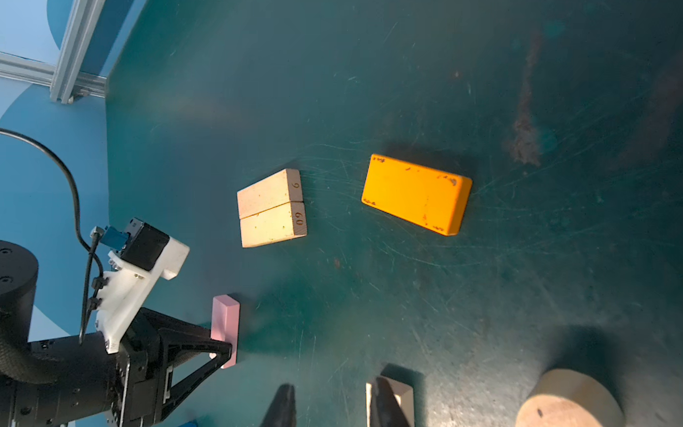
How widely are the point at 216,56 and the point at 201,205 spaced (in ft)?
0.518

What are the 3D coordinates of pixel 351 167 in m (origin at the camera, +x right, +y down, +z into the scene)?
(0.006, -0.030, 0.228)

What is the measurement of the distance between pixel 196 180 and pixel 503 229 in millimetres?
345

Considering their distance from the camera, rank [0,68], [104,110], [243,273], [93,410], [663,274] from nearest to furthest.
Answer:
[663,274]
[93,410]
[243,273]
[0,68]
[104,110]

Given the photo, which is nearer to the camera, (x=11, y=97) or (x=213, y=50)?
(x=213, y=50)

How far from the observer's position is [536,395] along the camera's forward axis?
5.04 inches

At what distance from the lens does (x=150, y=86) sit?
19.81 inches

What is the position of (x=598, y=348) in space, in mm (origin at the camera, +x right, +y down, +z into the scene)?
(103, 51, 139)

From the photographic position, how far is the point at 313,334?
252 millimetres

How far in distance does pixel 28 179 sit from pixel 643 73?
883mm

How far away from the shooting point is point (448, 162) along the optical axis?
0.596ft

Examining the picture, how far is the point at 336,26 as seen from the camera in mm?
237

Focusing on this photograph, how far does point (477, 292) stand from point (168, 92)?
1.533 feet

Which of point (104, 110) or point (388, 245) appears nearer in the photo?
point (388, 245)

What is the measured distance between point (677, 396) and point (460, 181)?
0.106 meters

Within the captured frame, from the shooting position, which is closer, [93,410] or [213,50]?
[93,410]

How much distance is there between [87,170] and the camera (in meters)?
0.685

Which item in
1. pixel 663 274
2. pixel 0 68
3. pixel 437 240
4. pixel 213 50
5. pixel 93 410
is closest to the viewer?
pixel 663 274

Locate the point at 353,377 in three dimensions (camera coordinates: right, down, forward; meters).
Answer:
(0.007, 0.104, 0.227)

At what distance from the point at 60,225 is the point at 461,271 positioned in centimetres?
78.7

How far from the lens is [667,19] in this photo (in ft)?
0.412

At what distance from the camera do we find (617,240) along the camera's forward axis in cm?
13.6

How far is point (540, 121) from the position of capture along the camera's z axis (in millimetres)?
153
